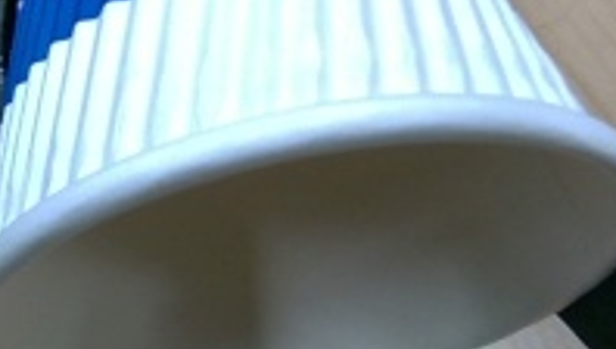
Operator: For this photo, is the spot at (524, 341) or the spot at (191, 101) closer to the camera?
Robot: the spot at (191, 101)
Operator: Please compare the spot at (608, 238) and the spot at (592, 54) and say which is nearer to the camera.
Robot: the spot at (608, 238)
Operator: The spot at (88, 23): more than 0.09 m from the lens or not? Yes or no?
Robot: no
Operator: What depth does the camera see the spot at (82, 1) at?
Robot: 0.062 m
